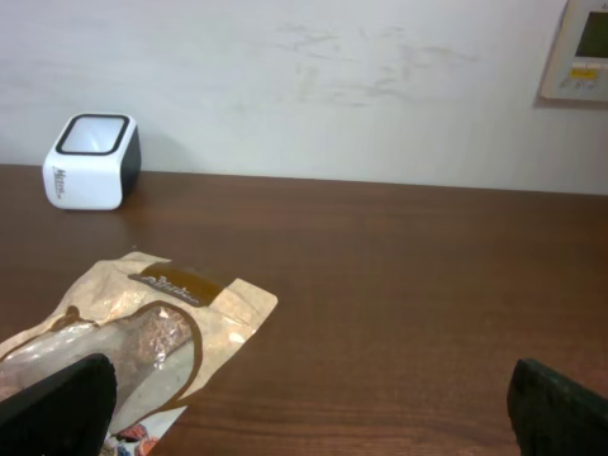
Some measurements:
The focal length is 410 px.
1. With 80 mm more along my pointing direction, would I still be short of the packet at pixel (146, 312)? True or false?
true
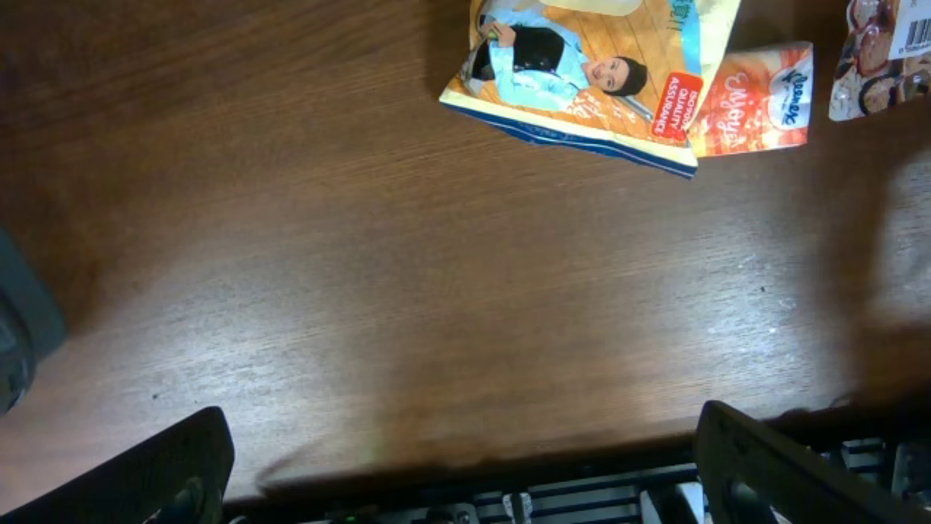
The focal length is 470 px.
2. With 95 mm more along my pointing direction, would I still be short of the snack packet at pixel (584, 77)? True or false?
true
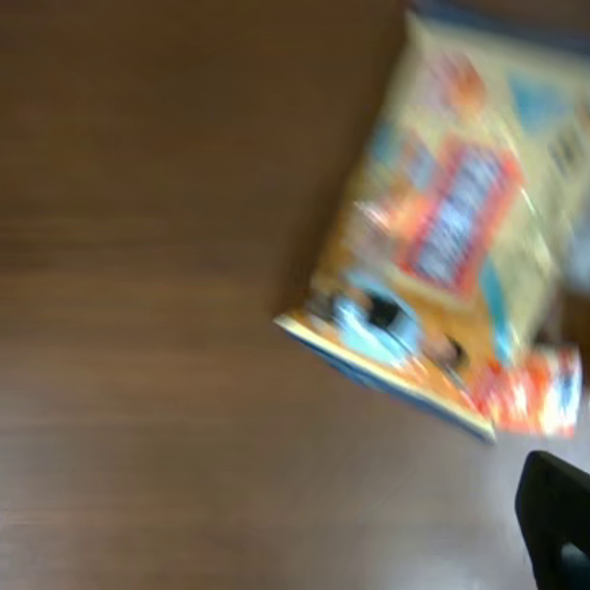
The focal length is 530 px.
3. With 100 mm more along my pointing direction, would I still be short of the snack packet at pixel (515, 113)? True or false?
true
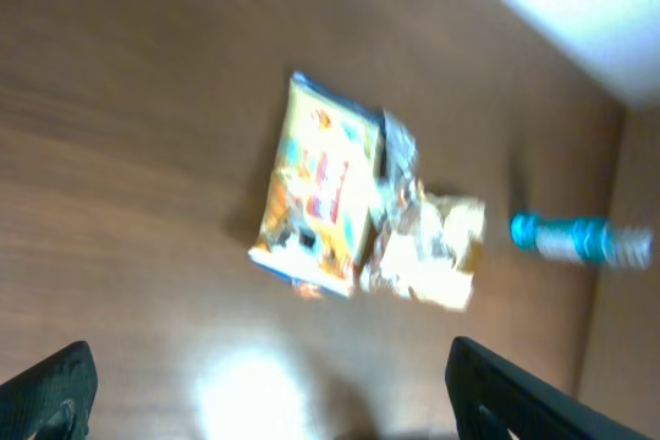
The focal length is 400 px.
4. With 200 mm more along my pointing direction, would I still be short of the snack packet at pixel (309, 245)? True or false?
true
